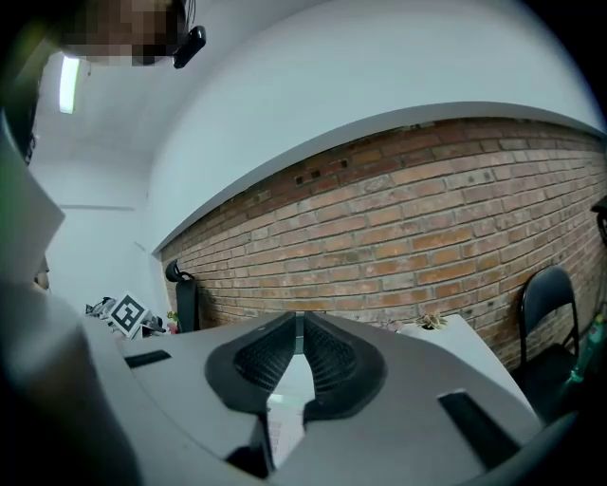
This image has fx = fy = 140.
Point (362, 337) nearer to the lens than point (308, 247)? (yes/no) yes
Which has the larger depth value, point (320, 119) or point (339, 152)? point (339, 152)
depth of point (309, 147) 458 mm
